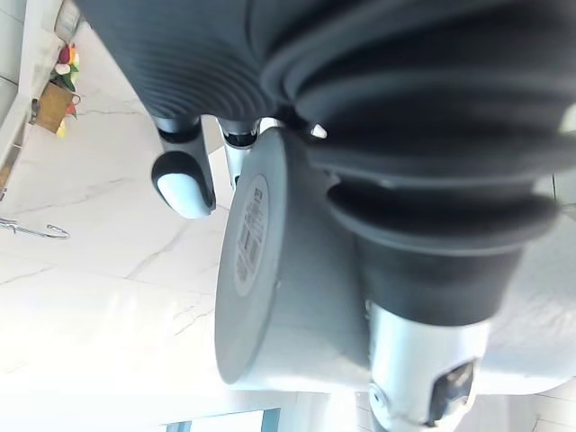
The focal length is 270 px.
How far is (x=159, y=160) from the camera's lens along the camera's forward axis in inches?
4.30

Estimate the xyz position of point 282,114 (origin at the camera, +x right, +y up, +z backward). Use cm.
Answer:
(-0.4, 3.5, -9.2)

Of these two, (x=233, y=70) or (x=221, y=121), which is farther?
(x=221, y=121)

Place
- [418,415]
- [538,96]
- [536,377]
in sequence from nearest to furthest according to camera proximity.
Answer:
[538,96] → [418,415] → [536,377]

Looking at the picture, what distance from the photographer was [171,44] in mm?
65

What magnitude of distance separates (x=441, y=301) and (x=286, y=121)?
0.072 metres

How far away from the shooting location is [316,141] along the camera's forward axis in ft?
0.220

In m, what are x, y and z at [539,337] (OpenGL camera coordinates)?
(0.080, -0.039, -0.088)

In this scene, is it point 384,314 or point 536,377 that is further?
point 536,377

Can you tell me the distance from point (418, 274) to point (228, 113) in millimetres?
72

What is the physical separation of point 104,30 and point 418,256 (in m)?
0.087

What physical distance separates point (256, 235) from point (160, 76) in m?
0.052

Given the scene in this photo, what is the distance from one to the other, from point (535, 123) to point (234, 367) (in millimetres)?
100

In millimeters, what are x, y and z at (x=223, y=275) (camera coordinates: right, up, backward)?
(-30, -24, -117)

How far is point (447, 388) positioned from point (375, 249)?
39mm

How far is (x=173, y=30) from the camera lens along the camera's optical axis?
0.061 metres

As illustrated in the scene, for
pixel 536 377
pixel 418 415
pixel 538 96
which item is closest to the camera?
pixel 538 96

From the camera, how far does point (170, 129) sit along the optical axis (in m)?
0.101

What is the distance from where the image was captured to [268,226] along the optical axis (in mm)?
85

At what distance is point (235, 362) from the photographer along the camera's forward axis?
89mm

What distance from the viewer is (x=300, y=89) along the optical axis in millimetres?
62

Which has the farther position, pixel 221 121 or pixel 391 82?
pixel 221 121

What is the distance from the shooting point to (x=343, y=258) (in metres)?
0.078
